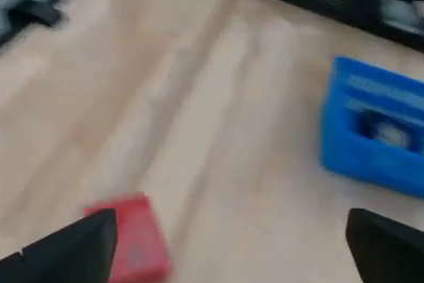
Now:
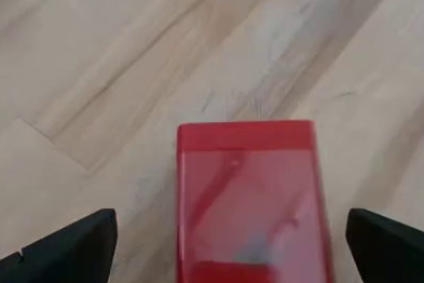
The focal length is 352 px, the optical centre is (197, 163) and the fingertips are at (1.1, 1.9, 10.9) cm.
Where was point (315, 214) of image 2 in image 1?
[155, 237]
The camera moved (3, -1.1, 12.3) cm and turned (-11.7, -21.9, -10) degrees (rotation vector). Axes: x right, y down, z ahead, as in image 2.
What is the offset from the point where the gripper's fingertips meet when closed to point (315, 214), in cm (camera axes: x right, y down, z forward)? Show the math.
Match in image 1: (155, 237)
Lens distortion: small
With the camera's turn undone = (155, 237) rotated by (11.7, 21.9, 10) degrees = (285, 168)
Disparity in y = 168 − 214 = -46 px
Pixels from centre = 168 − 163 = 5 px
Depth = (focal length × move down − pixels from centre × move ahead) / disparity = (352 × (-1.1) − 5 × 12.3) / (-46) = (-387.2 − 61.5) / (-46) = -448.7 / (-46) = 9.8 cm
Right of the camera = (x − centre x) × depth / focal length = (315 − 197) × 9.8 / 352 = 3.3 cm
Down from the camera = (y − centre y) × depth / focal length = (214 − 163) × 9.8 / 352 = 1.4 cm
Offset = (right, down, depth) − fingertips = (3.3, 1.4, 9.8) − (1.1, 1.9, 10.9) = (2.2, -0.5, -1.1) cm
Would closing now pinch that exact spot? maybe
